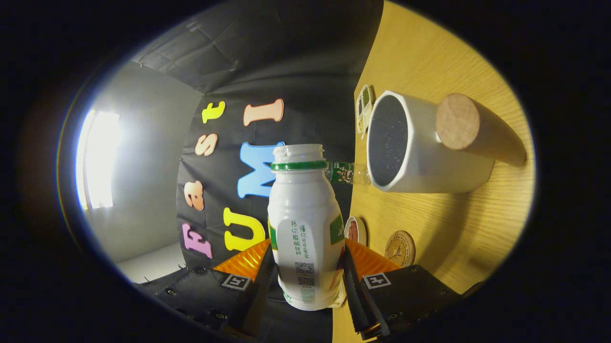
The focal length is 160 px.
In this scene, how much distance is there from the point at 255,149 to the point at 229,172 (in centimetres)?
22.8

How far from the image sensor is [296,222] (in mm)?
89

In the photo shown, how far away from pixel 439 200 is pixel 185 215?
135.3cm

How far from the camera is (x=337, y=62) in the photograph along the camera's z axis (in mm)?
592

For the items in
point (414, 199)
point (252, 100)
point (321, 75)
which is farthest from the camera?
point (252, 100)

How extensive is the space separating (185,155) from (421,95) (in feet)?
4.569

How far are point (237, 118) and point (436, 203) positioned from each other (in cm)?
107.8

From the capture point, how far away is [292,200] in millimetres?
92

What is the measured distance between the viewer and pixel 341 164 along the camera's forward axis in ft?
1.219

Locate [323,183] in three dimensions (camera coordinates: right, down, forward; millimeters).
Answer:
(9, 4, 100)

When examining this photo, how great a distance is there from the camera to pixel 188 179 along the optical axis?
90.5cm

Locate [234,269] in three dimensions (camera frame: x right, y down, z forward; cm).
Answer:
(-4.9, 7.0, 7.7)

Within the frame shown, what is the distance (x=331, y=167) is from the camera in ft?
1.213

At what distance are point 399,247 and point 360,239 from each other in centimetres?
14.3

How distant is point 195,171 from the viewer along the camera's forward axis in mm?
897

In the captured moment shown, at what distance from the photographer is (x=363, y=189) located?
0.455 meters

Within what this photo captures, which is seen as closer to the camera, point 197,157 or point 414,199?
point 414,199

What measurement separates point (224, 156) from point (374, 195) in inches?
34.93

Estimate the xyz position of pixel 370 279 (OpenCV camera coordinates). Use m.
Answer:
(0.032, 0.063, 0.062)

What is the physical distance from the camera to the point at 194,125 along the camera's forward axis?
95.1 centimetres

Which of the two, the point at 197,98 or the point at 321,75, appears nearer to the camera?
the point at 321,75

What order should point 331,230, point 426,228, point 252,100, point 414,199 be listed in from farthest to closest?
point 252,100 > point 414,199 > point 426,228 > point 331,230

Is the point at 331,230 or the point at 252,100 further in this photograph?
the point at 252,100
